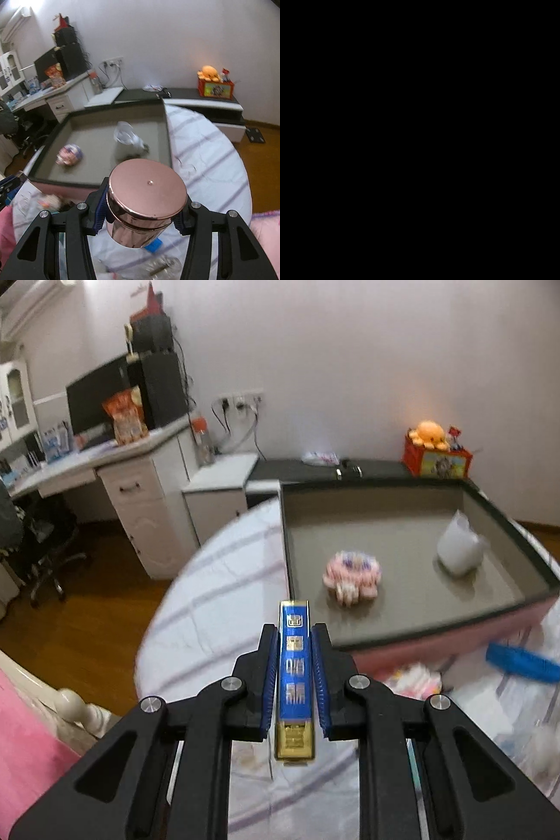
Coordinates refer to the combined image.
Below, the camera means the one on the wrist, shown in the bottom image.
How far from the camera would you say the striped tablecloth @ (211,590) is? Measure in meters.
0.269 m

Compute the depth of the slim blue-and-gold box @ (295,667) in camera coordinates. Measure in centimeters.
9.8 cm

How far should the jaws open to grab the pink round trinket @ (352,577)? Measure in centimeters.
5.0 cm

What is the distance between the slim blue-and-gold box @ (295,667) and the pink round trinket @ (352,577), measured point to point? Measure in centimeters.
14.7 cm

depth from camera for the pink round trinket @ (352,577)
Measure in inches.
9.2 in

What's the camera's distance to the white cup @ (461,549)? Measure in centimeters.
23.3 cm

